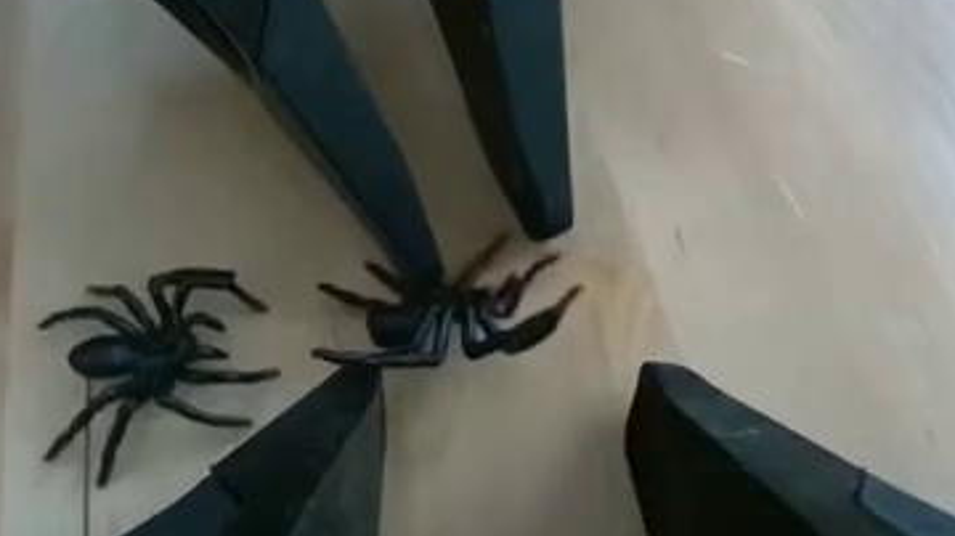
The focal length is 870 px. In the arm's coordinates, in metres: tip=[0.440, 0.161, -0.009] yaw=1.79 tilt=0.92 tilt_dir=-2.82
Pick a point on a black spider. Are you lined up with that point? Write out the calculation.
Black spider: pixel (152, 351)
Spot straight below the gripper: (529, 417)
Offset right in the picture ≈ -0.050 m
Offset up in the picture ≈ 0.010 m
Picture right, in the arm's axes = (cos(yaw), sin(yaw)) = (cos(1.79), sin(1.79)) = (-0.217, 0.976)
Picture up, in the arm's axes = (-sin(yaw), cos(yaw)) = (-0.976, -0.217)
Move = offset right × picture right + offset up × picture up = -0.050 × (-0.217, 0.976) + 0.010 × (-0.976, -0.217) = (0.001, -0.051) m
Target = tip + move = (0.440, 0.161) + (0.001, -0.051) = (0.441, 0.110) m
Distance to move = √(0.001² + (-0.051)²) = 0.051 m
Lined up (within 0.02 m)? 0.051 ≥ 0.02, so no
